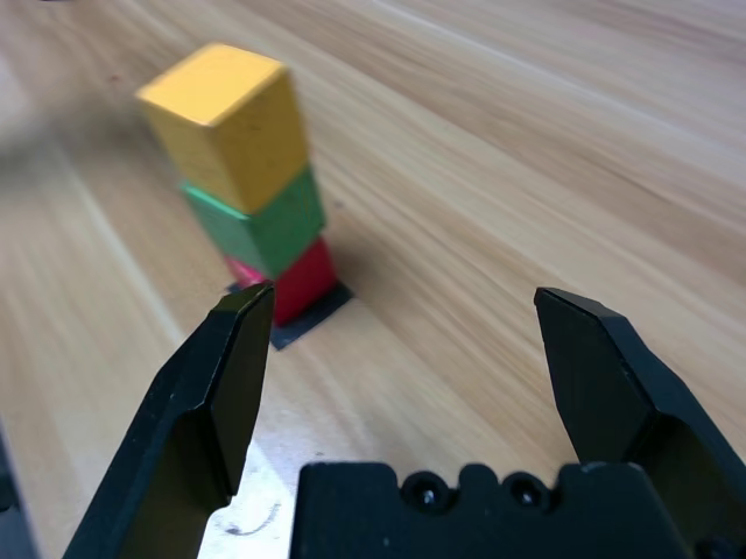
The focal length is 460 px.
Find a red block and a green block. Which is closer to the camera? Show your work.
Red block: pixel (309, 278), depth ≈ 22.8 cm
Green block: pixel (271, 239), depth ≈ 19.0 cm
Comparison: 19.0 < 22.8
Closer: green block
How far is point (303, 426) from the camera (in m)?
0.201
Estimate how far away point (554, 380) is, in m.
0.118
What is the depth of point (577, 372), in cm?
10.6
